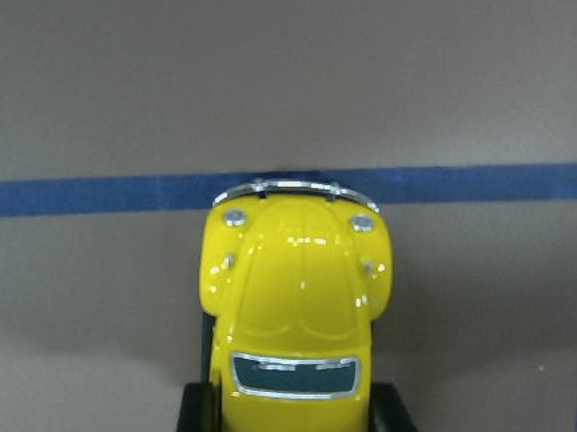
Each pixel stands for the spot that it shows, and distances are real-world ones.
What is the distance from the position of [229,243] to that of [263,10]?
0.062 metres

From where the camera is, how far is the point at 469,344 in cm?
18.2

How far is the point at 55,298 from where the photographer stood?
6.70 inches

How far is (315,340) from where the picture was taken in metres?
0.143

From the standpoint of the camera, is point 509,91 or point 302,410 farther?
point 509,91

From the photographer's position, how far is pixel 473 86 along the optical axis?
0.549 feet

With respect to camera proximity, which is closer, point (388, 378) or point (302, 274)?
point (302, 274)

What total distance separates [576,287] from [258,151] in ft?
0.320

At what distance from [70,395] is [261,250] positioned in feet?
0.258

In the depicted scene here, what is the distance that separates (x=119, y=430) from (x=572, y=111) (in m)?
0.155

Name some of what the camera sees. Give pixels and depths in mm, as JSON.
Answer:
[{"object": "yellow beetle car", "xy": [299, 332], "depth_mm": 143}]

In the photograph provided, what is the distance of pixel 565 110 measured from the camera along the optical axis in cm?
17.1

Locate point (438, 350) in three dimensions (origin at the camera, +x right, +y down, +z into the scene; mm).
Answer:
(43, 38, 182)

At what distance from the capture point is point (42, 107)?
160mm

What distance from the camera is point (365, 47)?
0.536ft

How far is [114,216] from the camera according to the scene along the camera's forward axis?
16.7cm

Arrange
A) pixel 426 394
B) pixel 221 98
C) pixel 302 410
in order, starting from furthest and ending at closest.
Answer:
pixel 426 394 > pixel 221 98 > pixel 302 410

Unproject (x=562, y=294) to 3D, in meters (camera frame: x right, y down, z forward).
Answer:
(0.077, 0.022, 0.181)
